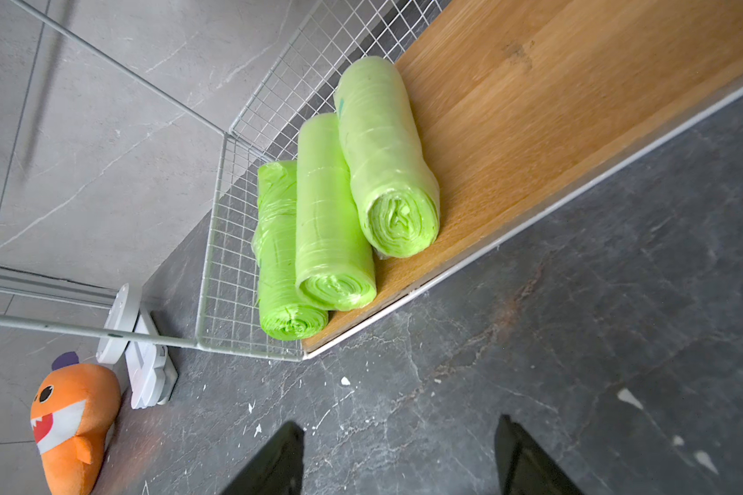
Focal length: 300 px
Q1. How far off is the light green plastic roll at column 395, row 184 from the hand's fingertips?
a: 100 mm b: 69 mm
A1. a

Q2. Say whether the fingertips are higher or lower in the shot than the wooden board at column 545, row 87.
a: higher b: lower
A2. b

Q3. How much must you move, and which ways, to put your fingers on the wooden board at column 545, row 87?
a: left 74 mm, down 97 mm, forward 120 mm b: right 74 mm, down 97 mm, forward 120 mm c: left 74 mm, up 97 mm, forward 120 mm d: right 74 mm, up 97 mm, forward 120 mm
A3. d

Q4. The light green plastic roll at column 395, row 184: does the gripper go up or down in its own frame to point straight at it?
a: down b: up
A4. b

